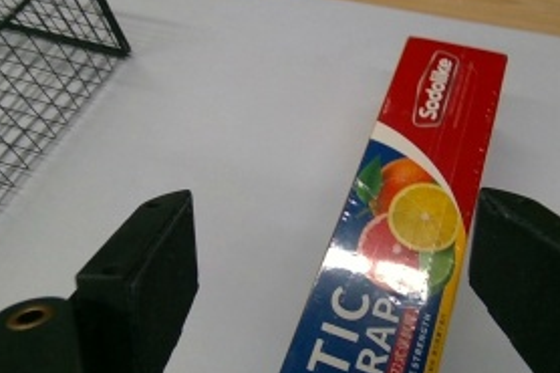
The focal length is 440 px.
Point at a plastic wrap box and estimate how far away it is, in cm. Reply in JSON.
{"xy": [395, 249], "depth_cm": 17.3}
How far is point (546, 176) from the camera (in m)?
0.247
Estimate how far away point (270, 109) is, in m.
0.286
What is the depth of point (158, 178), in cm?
26.5
